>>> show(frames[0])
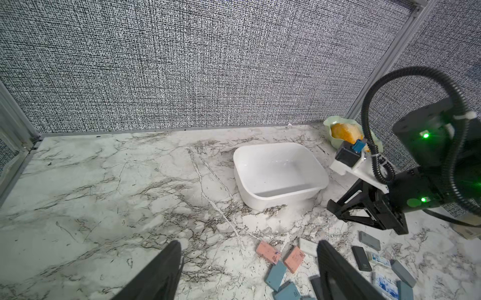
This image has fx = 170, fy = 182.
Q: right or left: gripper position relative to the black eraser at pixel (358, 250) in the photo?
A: Left
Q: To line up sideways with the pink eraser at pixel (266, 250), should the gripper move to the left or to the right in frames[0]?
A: Right
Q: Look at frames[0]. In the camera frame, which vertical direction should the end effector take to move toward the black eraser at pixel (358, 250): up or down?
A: Down
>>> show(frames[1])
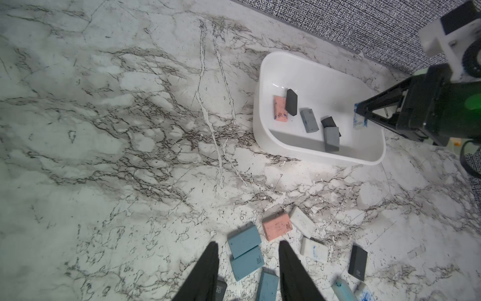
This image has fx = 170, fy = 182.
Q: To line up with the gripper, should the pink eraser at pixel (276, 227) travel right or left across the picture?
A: Left
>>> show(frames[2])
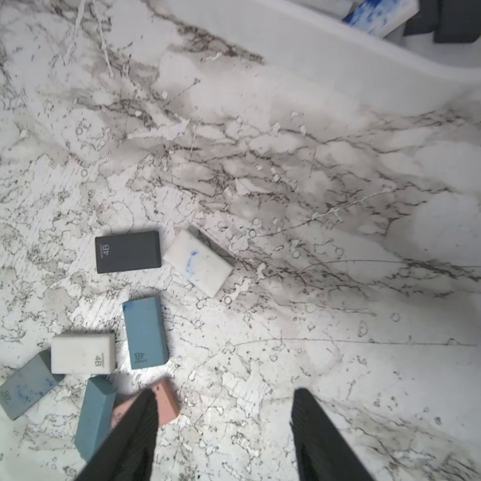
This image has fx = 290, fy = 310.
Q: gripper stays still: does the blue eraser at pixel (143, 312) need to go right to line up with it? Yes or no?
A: Yes
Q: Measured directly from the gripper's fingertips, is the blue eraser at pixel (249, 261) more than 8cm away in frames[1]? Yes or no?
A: Yes
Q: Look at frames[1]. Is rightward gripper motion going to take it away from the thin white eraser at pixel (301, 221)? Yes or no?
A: No
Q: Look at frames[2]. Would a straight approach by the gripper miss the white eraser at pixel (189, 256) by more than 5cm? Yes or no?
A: No
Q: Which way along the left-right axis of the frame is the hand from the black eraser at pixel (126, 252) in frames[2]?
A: Right
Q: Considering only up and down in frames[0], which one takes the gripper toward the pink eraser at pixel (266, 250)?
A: Down
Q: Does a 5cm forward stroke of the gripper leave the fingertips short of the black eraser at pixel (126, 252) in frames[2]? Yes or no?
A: Yes
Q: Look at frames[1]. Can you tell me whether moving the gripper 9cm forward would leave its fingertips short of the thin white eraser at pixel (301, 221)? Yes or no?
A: Yes
